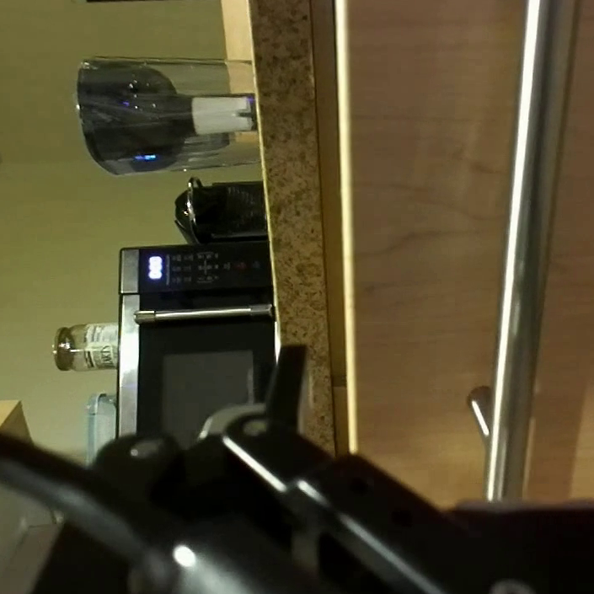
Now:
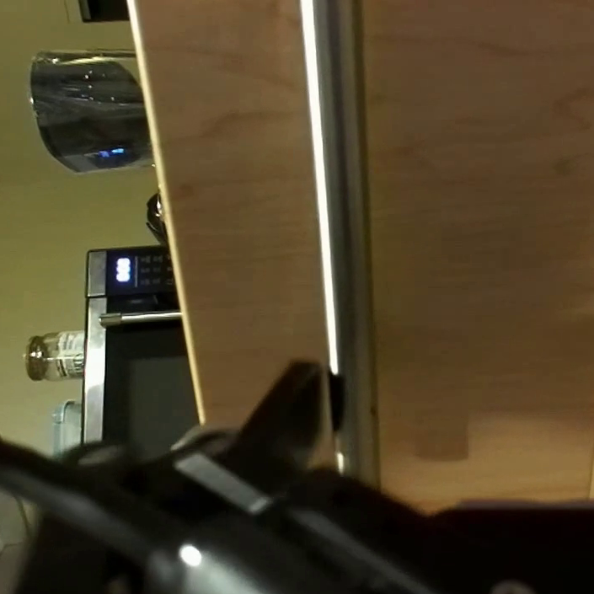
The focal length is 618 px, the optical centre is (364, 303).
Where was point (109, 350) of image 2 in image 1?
[143, 346]
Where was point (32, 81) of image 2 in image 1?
[81, 89]
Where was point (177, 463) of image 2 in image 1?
on the gripper
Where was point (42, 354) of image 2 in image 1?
[70, 345]
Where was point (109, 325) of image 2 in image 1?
[144, 322]
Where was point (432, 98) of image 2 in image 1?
[570, 220]
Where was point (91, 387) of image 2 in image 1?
[125, 381]
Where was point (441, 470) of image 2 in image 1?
hidden
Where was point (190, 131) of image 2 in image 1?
[374, 243]
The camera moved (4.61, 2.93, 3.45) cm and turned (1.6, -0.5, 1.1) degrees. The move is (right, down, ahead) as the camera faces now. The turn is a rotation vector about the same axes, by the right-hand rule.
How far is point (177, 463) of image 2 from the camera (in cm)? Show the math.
In image 1: it moves with the camera, so can't triangulate
Depth ≈ 10.7 cm
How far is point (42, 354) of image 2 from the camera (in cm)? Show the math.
In image 1: (70, 345)
Lens distortion: small
With the camera's turn undone = (70, 345) rotated by (-1.6, 0.5, -1.1) degrees = (77, 368)
Parallax in x = 77 − 42 = 35 px
Pixels from centre = 77 − 364 = -287 px
Depth = (focal length × move right − pixels from centre × move ahead) / parallax = (618 × 4.61 − (-287) × 3.45) / 35 = (2848.98 − (-990.15)) / 35 = 3839.13 / 35 = 109.7 cm
